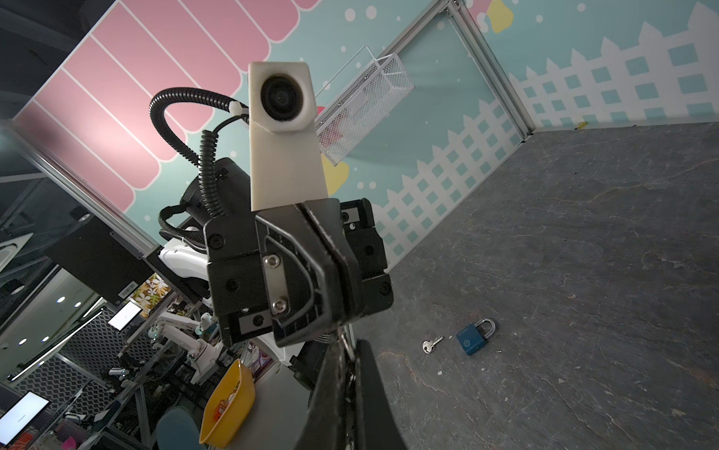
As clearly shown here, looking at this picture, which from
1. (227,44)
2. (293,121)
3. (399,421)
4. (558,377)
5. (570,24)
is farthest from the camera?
(227,44)

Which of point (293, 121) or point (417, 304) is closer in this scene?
point (293, 121)

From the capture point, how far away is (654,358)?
0.285 m

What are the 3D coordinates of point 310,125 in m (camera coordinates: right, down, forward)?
(-0.028, -0.054, 0.145)

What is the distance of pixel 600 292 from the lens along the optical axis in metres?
0.358

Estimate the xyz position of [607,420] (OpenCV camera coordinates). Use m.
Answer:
(0.251, 0.185, 0.279)

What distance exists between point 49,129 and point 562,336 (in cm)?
113.4

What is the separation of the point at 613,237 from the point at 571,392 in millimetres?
224

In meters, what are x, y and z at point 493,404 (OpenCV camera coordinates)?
(0.177, 0.221, 0.358)

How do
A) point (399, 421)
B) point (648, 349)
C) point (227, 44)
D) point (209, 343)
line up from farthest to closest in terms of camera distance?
point (209, 343), point (227, 44), point (399, 421), point (648, 349)

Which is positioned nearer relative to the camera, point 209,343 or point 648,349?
point 648,349

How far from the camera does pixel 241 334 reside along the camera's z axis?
0.142 meters

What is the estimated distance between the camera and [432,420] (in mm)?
397

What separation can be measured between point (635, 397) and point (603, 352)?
0.047 m

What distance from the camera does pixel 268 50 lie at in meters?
0.639

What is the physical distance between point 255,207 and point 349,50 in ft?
2.243

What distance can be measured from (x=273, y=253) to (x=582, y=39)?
2.309ft

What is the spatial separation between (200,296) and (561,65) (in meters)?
0.847

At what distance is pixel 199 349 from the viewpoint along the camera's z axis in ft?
4.058

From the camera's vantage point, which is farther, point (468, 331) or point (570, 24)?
point (570, 24)

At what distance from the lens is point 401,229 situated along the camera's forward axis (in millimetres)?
824

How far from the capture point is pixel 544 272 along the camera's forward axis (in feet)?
1.415

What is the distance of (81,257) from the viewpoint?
0.726 metres
